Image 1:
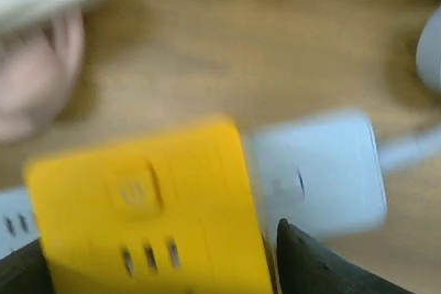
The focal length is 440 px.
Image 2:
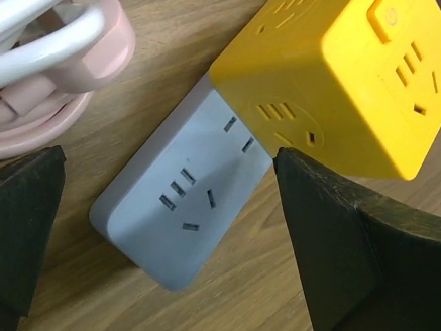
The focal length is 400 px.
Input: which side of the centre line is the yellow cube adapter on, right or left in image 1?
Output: left
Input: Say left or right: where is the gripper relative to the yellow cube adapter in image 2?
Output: left
